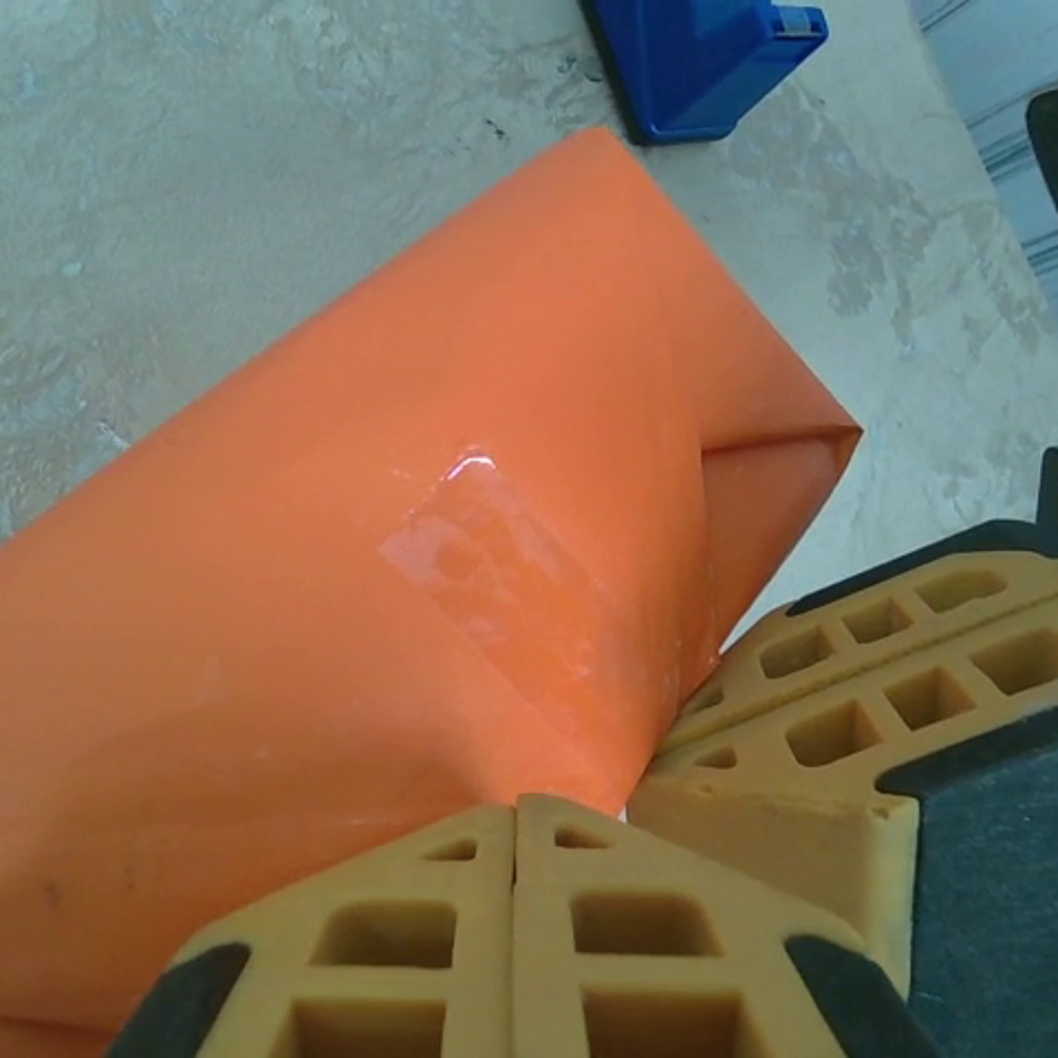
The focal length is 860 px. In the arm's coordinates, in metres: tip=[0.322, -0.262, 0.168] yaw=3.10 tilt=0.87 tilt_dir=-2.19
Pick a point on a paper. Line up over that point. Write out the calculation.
Paper: pixel (316, 574)
Where the gripper would land: (181, 774)
Error right in the picture ≈ -0.024 m (measured in the arm's xy plane; from this camera angle, the point appears right of the landing spot)
Error up in the picture ≈ 0.027 m
Picture right, in the arm's axes = (cos(yaw), sin(yaw)) = (cos(3.10), sin(3.10)) = (-0.999, 0.042)
Picture up, in the arm's axes = (-sin(yaw), cos(yaw)) = (-0.042, -0.999)
Move = error right × picture right + error up × picture up = -0.024 × (-0.999, 0.042) + 0.027 × (-0.042, -0.999) = (0.023, -0.028) m
Goal = tip + move = (0.322, -0.262) + (0.023, -0.028) = (0.345, -0.290) m
Length of the move = √(0.023² + (-0.028)²) = 0.036 m
Lined up before moving (within 0.02 m)? 0.036 ≥ 0.02, so no
